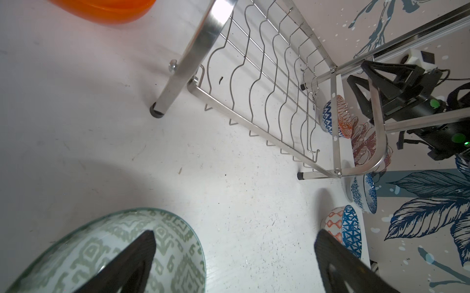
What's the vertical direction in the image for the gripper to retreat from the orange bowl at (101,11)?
Down.

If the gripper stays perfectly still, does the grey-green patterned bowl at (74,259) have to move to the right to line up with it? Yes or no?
Yes.

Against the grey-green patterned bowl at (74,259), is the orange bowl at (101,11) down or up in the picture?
Up.

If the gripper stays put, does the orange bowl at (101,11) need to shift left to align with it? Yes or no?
No.

